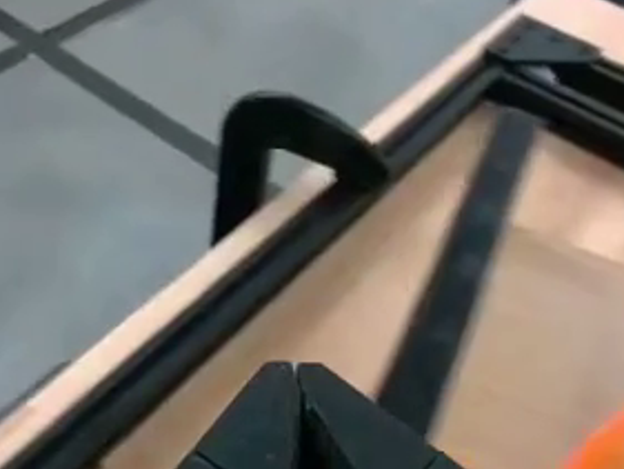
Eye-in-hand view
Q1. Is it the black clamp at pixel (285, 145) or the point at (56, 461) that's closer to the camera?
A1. point at (56, 461)

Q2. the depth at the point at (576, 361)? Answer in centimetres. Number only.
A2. 37.4

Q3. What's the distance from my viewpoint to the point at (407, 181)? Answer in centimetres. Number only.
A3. 44.6

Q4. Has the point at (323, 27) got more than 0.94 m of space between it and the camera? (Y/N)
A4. Y.

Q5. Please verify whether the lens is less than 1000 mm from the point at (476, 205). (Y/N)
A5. Y.

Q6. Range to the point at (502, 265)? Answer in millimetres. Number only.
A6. 411

